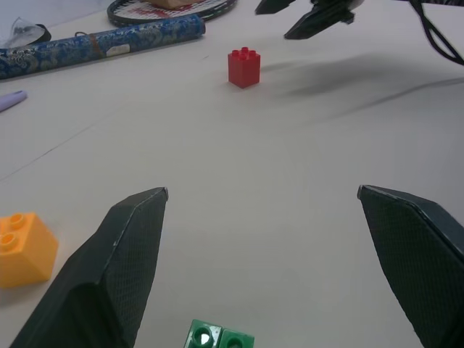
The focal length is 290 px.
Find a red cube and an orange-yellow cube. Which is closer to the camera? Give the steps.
Red cube: at (243, 61), depth ~ 34.2 cm
Orange-yellow cube: at (27, 243), depth ~ 17.4 cm
Compare the depths: 17.4 < 34.2
Closer to the camera: orange-yellow cube
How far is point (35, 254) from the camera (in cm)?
17.7
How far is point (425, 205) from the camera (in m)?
0.074
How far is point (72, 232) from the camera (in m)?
0.209
